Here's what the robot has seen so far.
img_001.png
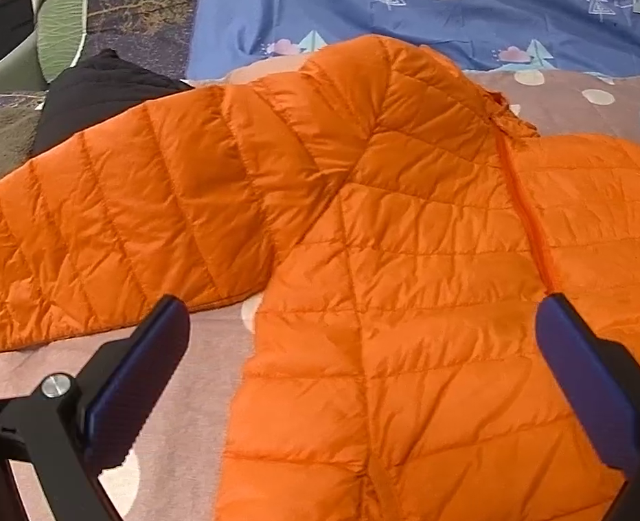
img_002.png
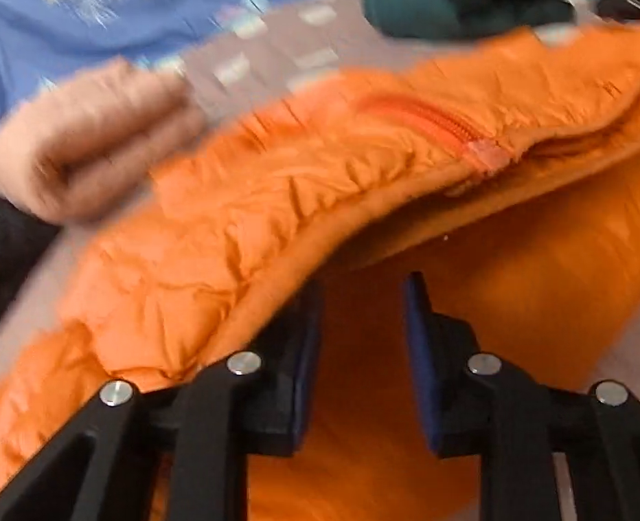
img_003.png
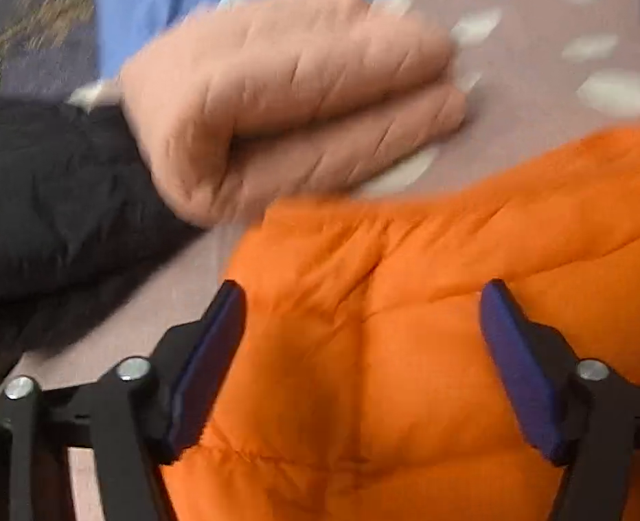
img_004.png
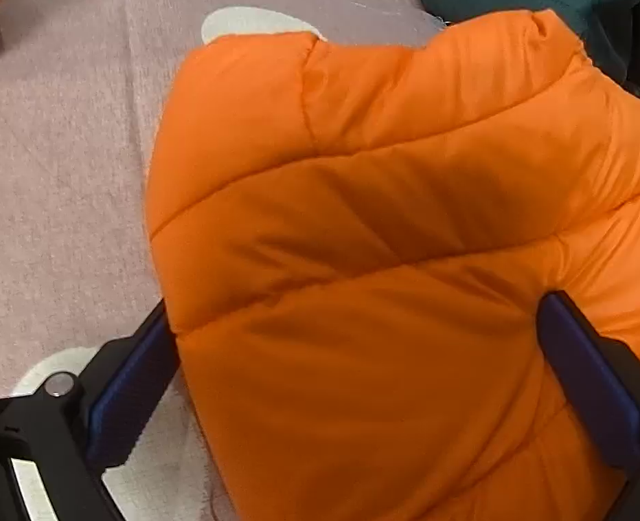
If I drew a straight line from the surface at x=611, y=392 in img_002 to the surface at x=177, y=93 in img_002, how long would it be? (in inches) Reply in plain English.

The surface at x=611, y=392 in img_002 and the surface at x=177, y=93 in img_002 are 17.7 in apart.

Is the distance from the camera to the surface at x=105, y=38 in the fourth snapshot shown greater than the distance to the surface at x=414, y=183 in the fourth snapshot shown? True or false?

true

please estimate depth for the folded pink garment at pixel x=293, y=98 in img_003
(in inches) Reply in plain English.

The camera sees the folded pink garment at pixel x=293, y=98 in img_003 at a depth of 8.9 in.

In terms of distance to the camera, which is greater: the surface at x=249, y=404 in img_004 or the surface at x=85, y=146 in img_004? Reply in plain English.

Of the surface at x=249, y=404 in img_004 and the surface at x=85, y=146 in img_004, the one sitting further away is the surface at x=85, y=146 in img_004.

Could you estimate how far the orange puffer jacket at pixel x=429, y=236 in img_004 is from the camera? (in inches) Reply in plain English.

The range from the camera to the orange puffer jacket at pixel x=429, y=236 in img_004 is 3.6 in.

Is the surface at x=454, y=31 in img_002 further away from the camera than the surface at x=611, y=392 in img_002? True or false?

true

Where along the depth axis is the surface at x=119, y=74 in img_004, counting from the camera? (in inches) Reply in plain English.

Judging by eye, the surface at x=119, y=74 in img_004 is 6.1 in from the camera.

